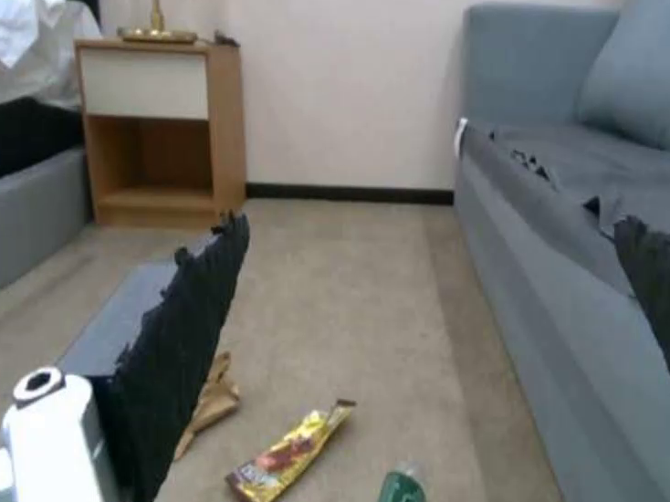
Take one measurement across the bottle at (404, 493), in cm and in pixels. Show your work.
Physical span ≈ 6.0 cm
Edges: (380, 491), (425, 495)
Apparent span = sqrt((425 - 380)^2 + (495 - 491)^2) = 45 px
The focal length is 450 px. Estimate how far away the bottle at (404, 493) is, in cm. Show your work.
Distance from the camera = focal length * physical span / apparent span = 450 * 6.0 / 45 = 60.0 cm
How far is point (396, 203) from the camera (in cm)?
179.0
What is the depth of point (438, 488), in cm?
66.0
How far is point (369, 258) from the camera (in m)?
1.340
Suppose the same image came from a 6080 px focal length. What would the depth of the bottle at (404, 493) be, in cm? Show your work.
Distance from the camera = focal length * physical span / apparent span = 6080 * 6.0 / 45 = 810.7 cm
